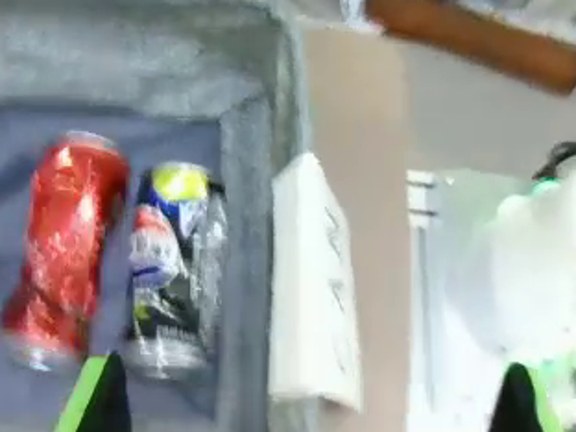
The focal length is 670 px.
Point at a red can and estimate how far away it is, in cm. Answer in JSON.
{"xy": [65, 248], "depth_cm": 35.0}
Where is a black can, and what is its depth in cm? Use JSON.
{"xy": [176, 268], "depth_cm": 36.5}
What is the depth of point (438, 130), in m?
1.58
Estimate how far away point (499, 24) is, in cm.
165.7
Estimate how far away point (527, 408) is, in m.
0.13
